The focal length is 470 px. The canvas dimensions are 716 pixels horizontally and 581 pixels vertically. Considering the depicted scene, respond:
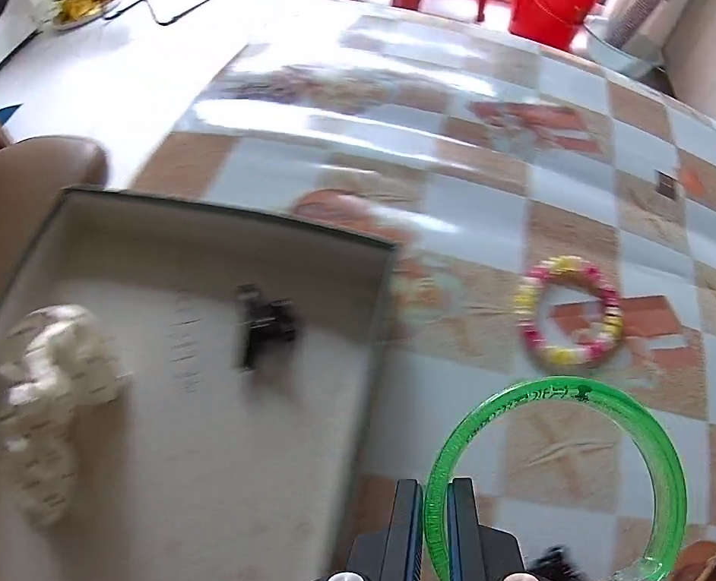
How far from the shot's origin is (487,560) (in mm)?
82

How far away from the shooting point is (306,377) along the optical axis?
0.22 meters

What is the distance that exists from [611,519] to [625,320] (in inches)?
4.77

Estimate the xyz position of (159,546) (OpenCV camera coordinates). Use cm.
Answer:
(-9.6, 11.0, 17.8)

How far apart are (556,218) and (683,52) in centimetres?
161.7

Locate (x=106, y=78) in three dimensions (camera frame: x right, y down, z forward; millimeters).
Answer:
(-877, -750, 1322)

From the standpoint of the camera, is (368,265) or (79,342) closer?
(79,342)

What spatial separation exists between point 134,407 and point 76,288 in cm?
9.0

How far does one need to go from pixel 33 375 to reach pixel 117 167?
1.12 meters

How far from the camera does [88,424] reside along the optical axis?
0.20m

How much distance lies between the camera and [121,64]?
136.0 centimetres

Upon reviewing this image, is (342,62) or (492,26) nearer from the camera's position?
(342,62)

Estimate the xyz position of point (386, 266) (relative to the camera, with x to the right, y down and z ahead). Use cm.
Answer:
(1.4, -1.2, 23.3)

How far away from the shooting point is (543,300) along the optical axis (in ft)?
0.83

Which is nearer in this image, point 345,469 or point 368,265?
point 345,469

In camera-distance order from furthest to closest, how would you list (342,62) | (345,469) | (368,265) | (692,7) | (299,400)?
(692,7)
(342,62)
(368,265)
(299,400)
(345,469)

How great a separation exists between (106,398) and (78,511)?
0.192 feet

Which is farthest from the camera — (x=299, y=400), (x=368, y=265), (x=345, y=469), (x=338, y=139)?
(x=338, y=139)

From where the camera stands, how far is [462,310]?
0.25 metres

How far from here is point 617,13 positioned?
4.473ft

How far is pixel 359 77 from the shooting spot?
13.71 inches

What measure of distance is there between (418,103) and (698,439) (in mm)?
300

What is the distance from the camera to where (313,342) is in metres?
0.23
